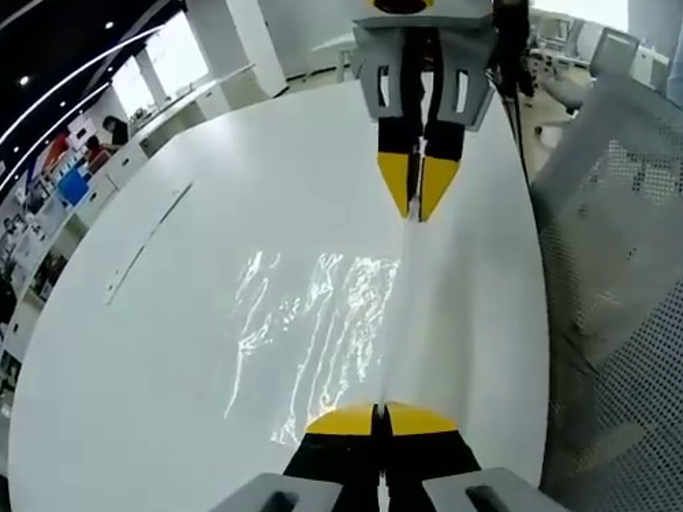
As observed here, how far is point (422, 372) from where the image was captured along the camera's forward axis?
17.9cm

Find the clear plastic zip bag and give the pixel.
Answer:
(320, 336)

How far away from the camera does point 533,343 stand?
163 mm

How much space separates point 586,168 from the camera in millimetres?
175

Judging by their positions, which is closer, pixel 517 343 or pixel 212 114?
pixel 517 343

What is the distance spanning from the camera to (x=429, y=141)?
0.522 feet

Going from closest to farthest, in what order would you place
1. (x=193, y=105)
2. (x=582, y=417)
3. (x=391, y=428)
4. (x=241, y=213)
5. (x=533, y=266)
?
(x=391, y=428), (x=582, y=417), (x=533, y=266), (x=241, y=213), (x=193, y=105)

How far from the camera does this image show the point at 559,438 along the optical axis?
0.12 metres

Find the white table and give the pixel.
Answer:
[122, 391]

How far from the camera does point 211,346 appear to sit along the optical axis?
0.25 meters

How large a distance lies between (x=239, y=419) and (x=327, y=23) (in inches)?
191.79

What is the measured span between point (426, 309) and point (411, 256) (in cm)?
5.6

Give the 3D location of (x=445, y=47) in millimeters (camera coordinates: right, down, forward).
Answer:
(54, -118, 121)

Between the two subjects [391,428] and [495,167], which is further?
[495,167]

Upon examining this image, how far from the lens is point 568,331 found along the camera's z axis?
16.2 centimetres

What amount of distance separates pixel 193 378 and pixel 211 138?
712mm

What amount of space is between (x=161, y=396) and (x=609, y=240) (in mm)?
420

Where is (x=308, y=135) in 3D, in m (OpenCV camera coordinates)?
(-0.065, -0.219, 0.491)

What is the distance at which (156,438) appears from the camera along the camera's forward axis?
0.19 metres
